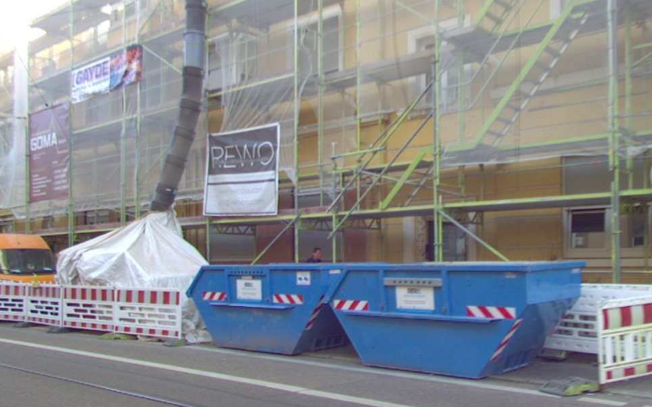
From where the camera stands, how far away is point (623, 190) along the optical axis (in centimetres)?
1173

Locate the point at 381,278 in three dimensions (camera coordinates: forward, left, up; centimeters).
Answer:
(992, -83, -109)

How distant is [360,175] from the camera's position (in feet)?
50.8

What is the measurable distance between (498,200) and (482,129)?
2.26m

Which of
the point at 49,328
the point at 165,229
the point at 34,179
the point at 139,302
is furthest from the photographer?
the point at 34,179

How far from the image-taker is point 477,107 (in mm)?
13857

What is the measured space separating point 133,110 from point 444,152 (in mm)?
13560

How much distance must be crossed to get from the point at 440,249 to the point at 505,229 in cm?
198

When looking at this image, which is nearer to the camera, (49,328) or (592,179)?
(592,179)

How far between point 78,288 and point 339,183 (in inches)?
252

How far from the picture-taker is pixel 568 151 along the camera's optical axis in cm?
1240

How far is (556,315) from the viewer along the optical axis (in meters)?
9.32

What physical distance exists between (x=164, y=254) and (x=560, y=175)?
868 cm

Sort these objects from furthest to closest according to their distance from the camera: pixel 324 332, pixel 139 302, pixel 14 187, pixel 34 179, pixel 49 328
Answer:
pixel 14 187 > pixel 34 179 > pixel 49 328 > pixel 139 302 > pixel 324 332

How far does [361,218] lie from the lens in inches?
564

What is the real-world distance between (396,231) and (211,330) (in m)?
4.57

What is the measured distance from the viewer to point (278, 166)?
15.0 m

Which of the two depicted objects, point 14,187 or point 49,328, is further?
point 14,187

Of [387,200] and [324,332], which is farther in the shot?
[387,200]

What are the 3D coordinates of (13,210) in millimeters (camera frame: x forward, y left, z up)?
(24466, 11058, -296)

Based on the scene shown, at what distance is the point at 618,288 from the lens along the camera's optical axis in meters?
9.70

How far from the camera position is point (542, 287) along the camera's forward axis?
27.9 ft

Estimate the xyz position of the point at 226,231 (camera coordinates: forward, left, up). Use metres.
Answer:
(19.19, 2.80, -0.79)
